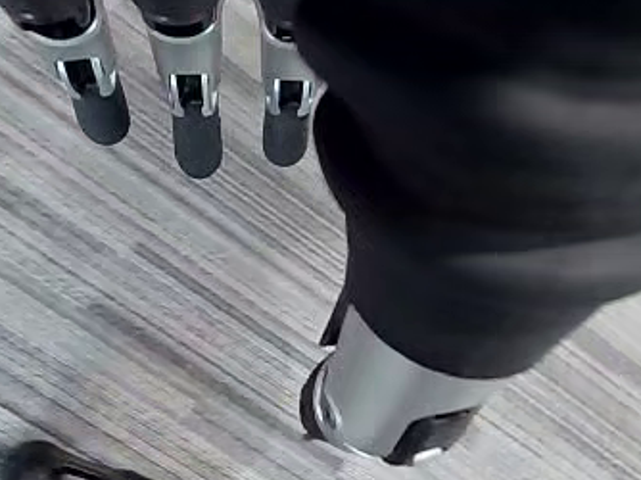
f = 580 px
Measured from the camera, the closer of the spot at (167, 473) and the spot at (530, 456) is the spot at (167, 473).
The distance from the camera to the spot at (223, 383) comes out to 0.60 metres.
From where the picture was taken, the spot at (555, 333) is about 0.09 metres away.
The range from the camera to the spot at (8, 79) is 0.56 metres.
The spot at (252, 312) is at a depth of 0.62 metres.
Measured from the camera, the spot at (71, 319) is 0.56 metres away.
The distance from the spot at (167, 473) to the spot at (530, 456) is 0.44 metres.
